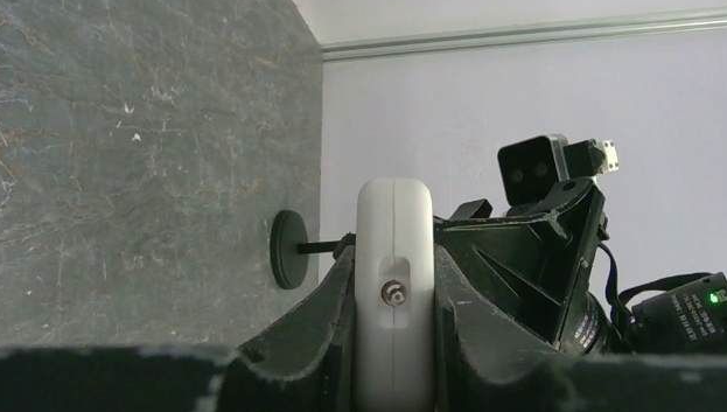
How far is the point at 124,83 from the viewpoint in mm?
425

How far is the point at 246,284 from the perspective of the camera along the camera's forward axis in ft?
2.057

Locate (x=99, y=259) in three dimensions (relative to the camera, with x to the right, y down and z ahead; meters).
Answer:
(-0.196, 0.040, 0.391)

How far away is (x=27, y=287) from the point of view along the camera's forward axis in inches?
13.03

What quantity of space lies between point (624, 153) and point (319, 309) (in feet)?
2.962

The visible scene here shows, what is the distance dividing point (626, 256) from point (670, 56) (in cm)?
38.3

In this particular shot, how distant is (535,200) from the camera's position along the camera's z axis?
315 mm

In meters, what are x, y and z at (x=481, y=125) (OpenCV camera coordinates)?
(0.223, -0.152, 0.930)

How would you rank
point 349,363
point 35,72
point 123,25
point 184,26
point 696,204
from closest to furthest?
1. point 349,363
2. point 35,72
3. point 123,25
4. point 184,26
5. point 696,204

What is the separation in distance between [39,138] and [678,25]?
0.994 m

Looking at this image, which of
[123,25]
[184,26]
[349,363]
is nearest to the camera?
[349,363]

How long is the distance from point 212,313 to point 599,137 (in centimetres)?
71.2

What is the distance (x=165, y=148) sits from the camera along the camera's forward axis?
0.475 m

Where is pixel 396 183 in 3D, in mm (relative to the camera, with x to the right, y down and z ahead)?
(8, -5, 118)

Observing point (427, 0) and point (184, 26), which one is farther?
point (427, 0)

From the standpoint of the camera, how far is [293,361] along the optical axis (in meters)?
0.076

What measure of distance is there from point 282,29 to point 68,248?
521mm

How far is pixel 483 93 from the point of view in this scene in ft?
3.090

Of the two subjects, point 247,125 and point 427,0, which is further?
point 427,0

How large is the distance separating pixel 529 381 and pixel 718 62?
1.061 metres

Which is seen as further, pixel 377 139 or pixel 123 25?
pixel 377 139

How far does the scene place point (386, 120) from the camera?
0.971 m

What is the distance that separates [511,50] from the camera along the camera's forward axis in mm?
947
